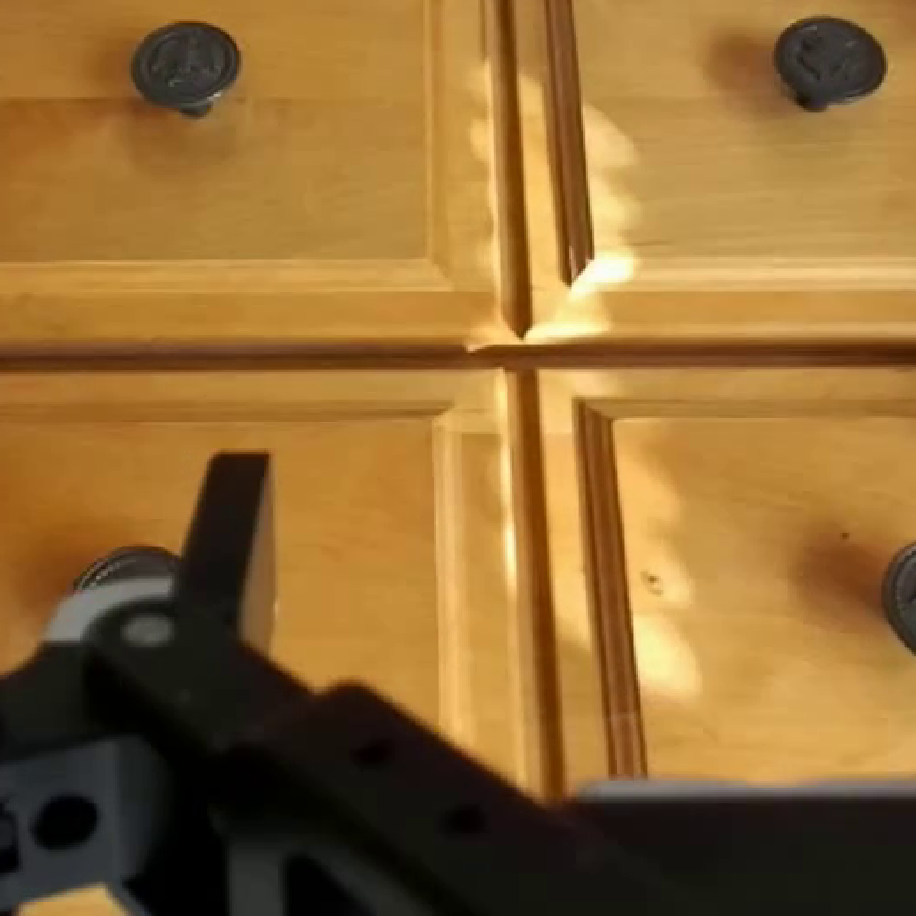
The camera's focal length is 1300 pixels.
Can the hand, opened 6 cm, get around the round dark knob at 185,61? (Y/N)

Y

If I'm looking through this camera, how far away is the inner top-row drawer at 271,149? Use centimetres. A rough figure will do. Tell me briefly.

Maybe 37 cm.

How far back from the lens is the round dark knob at 185,61? Use centimetres. A rough figure will do. Tell me briefly.

Approximately 37 cm.

